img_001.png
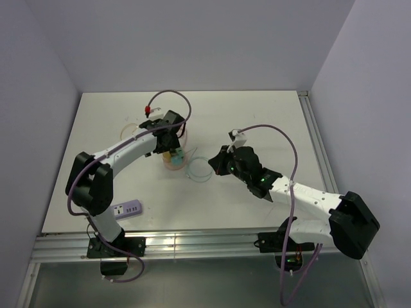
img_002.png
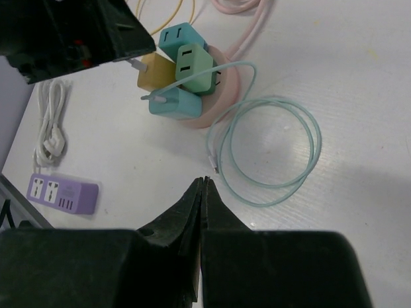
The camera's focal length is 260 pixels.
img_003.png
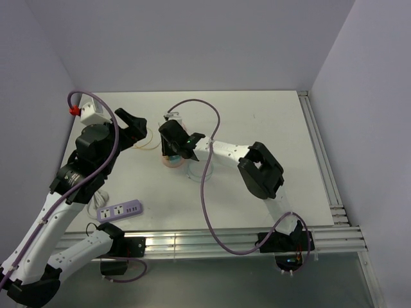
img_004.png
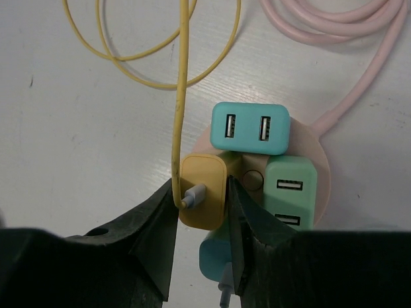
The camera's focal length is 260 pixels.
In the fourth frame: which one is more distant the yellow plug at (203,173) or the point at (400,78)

point at (400,78)

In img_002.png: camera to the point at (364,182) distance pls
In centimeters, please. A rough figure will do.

22

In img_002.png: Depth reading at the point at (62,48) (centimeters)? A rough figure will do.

19

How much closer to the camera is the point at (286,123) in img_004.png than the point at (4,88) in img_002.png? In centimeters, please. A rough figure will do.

45

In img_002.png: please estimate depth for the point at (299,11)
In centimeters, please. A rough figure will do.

29

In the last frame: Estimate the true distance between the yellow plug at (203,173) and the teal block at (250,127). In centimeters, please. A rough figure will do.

3

